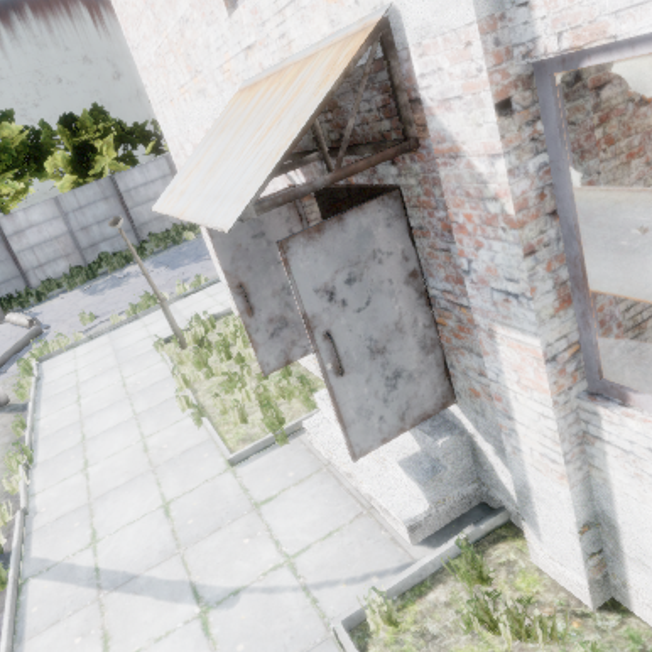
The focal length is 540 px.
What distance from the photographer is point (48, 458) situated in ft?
30.4

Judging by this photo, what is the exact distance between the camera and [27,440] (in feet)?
32.3

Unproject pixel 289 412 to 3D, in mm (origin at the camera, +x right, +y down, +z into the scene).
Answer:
(-607, 1314, 8432)

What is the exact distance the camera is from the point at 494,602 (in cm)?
449

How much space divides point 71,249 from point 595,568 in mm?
26053

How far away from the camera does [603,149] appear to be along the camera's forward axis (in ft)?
14.4

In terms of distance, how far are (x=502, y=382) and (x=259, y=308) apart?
3365 mm

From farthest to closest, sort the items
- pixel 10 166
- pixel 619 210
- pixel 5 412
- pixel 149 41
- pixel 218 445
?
1. pixel 10 166
2. pixel 5 412
3. pixel 149 41
4. pixel 218 445
5. pixel 619 210

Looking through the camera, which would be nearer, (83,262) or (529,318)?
(529,318)

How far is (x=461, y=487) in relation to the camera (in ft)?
18.9

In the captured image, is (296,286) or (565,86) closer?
(565,86)

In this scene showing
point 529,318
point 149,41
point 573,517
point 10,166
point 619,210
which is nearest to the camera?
point 529,318

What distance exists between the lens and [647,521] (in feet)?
13.0

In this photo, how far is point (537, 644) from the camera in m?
4.54

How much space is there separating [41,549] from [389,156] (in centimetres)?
681

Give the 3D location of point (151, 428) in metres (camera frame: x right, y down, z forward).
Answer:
(-3.08, 1.76, 9.22)

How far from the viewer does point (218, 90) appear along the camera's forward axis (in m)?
7.20

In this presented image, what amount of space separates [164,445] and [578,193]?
712 cm

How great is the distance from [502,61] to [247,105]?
3.01 metres

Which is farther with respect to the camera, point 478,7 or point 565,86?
point 565,86

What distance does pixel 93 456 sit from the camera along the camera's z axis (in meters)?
8.89

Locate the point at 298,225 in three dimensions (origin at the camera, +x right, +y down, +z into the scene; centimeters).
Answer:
(-38, -128, 674)

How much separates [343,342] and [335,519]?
2509 mm
